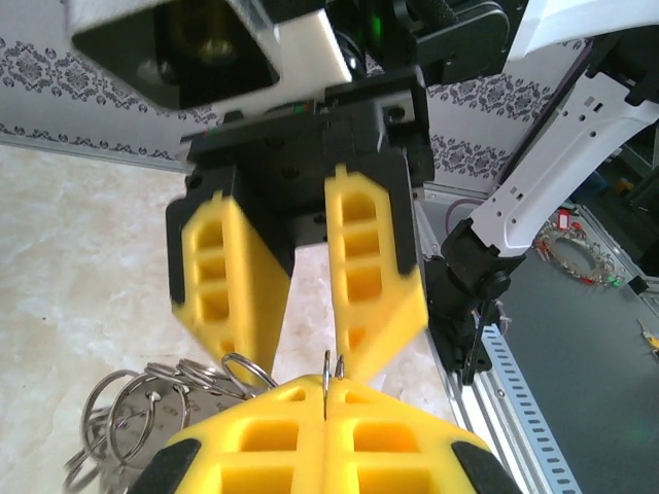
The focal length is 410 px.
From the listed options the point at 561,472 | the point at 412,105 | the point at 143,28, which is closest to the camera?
the point at 143,28

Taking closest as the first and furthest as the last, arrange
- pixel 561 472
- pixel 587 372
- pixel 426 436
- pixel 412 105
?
pixel 426 436
pixel 412 105
pixel 561 472
pixel 587 372

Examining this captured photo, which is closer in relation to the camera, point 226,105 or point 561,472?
point 226,105

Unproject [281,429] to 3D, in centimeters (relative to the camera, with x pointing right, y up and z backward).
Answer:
(-0.7, -3.2, -7.3)

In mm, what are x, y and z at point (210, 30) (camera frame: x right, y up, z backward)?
(-26, 51, -94)

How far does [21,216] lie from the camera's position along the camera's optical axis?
18.86 inches

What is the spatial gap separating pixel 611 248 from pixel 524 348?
450 millimetres

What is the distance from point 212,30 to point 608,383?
702 millimetres

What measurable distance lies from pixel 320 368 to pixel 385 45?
350mm

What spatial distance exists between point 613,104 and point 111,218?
56.0 cm

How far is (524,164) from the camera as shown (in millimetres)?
433

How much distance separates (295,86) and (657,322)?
2.840 ft

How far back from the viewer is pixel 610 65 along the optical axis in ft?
1.15

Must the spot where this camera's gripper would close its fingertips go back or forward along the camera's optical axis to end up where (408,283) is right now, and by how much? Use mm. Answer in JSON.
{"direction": "forward", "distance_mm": 21}

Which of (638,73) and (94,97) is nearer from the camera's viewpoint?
(638,73)

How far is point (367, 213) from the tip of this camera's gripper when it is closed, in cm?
5.9

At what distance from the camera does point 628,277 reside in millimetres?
791

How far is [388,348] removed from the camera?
4.79 inches

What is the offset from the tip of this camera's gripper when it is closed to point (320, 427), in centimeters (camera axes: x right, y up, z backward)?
(-0.1, 0.4, 2.5)

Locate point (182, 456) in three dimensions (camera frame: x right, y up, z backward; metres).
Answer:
(-0.021, -0.031, -0.060)

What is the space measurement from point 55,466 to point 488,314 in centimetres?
48.9

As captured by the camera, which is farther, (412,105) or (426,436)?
(412,105)

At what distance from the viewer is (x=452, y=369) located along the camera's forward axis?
50.9 cm

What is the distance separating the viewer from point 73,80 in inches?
23.20

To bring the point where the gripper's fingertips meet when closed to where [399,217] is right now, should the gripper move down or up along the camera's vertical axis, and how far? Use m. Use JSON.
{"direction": "up", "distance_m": 0.044}

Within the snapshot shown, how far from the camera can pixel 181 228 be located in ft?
0.46

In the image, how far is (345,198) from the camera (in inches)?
4.97
